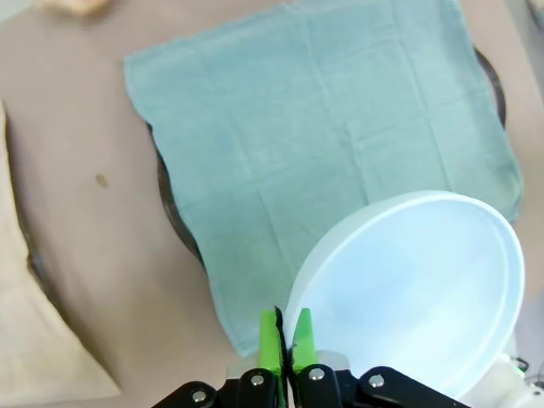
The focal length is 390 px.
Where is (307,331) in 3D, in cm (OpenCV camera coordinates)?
(1.2, 4.1, 12.2)

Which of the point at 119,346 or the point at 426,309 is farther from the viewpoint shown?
the point at 119,346

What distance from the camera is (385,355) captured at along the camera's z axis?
0.539 feet

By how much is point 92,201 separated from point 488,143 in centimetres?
45.0

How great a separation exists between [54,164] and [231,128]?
198mm

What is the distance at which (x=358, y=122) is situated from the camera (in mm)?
395

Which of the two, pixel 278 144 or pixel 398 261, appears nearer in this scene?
pixel 398 261

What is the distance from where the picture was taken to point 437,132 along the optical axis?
401 mm

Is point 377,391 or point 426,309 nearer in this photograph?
point 377,391

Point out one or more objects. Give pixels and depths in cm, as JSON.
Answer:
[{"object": "mat", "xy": [321, 131], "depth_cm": 39.2}]

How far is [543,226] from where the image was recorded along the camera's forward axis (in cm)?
43.3

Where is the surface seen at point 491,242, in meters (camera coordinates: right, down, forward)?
(0.095, 0.017, 0.150)

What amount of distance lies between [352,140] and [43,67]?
0.351 metres

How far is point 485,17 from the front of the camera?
436mm

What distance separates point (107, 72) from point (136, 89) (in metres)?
0.043

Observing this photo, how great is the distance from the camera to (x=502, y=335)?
15.6cm

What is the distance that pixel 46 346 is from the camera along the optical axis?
36.3cm

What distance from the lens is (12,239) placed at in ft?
1.157
